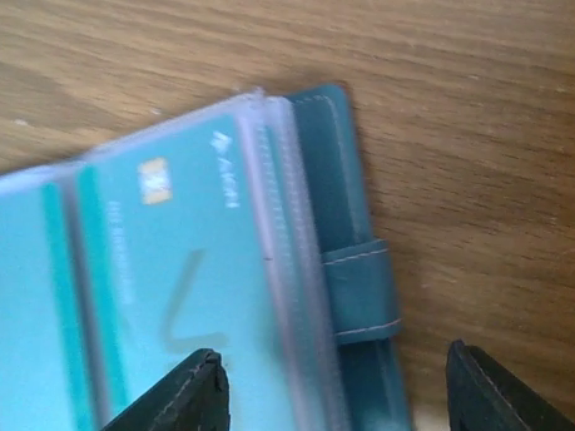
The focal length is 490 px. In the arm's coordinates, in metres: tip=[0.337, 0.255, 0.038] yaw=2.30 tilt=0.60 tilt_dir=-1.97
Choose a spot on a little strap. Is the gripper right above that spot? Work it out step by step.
Little strap: at (358, 295)
Going straight down, the gripper lands at: (364, 351)
Offset right in the image ~ 0.000 m
Offset up in the image ~ 0.015 m
Image right, in the arm's axes = (cos(yaw), sin(yaw)) = (cos(2.30), sin(2.30)) = (-0.666, 0.746)
Image up, in the arm's axes = (-sin(yaw), cos(yaw)) = (-0.746, -0.666)
Move = offset right * image right + offset up * image up = 0.000 * (-0.666, 0.746) + 0.015 * (-0.746, -0.666) = (-0.011, -0.010) m
New position = tip + move = (0.337, 0.255) + (-0.011, -0.010) = (0.326, 0.245) m
Distance to move = sqrt((-0.011)**2 + (-0.010)**2) = 0.015 m
Lined up (within 0.02 m)? 0.015 < 0.02, so yes
